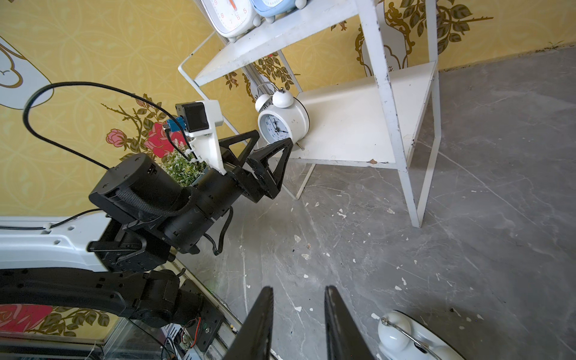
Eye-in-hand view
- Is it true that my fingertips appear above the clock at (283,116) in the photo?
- No.
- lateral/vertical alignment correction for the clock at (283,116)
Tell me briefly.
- Approximately 2.1 cm to the left and 2.8 cm up.
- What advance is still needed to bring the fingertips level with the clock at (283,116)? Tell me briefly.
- That'd be 27.4 cm.
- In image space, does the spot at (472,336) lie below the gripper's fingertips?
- Yes.
